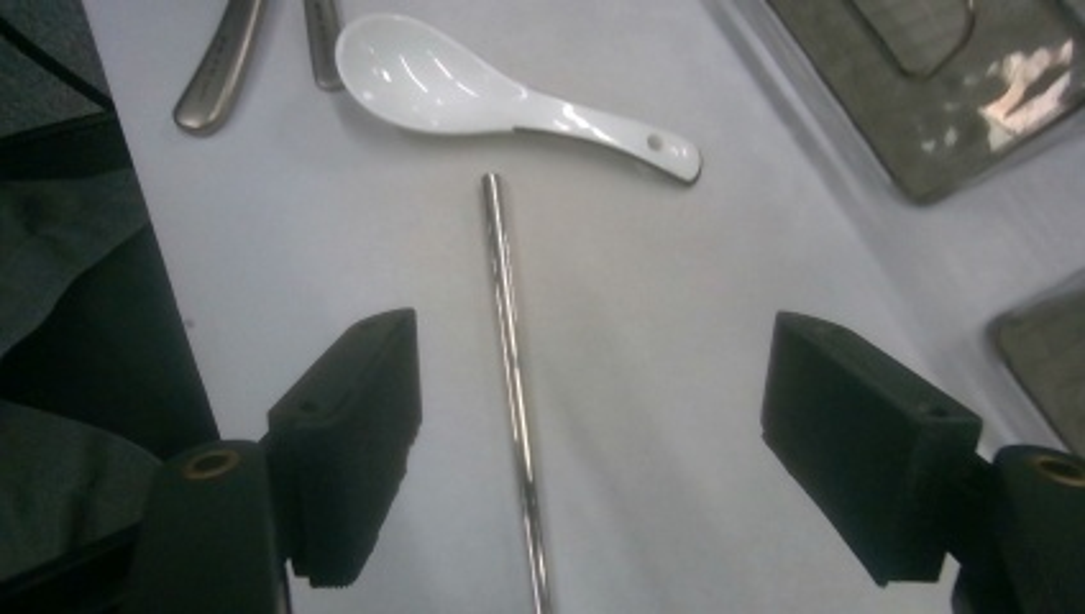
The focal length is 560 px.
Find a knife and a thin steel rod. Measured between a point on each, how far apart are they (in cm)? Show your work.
Knife: at (208, 95), depth: about 20.6 cm
Thin steel rod: at (492, 182), depth: about 20.1 cm
Offset across the image: about 11.2 cm
Depth offset = 20.6 - 20.1 = 0.5 cm
Distance = sqrt(offset across the image^2 + depth offset^2) = sqrt(11.2^2 + 0.5^2) = 11.2 cm
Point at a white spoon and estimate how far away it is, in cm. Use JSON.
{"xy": [423, 83], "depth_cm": 20.3}
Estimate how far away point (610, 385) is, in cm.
18.5
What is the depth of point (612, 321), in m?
0.191
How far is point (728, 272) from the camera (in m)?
0.197
